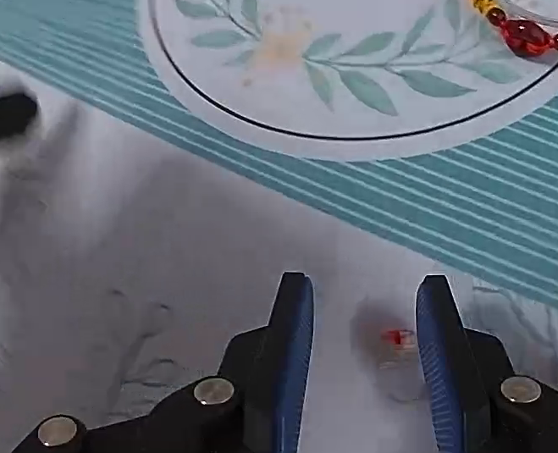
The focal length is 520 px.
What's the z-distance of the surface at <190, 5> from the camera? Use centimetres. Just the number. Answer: 19.5
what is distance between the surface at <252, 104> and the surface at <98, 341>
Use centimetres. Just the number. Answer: 10.0
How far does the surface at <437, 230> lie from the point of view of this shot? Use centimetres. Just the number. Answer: 14.6
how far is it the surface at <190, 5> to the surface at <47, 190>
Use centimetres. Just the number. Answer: 9.5
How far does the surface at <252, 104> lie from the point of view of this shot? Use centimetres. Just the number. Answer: 17.5
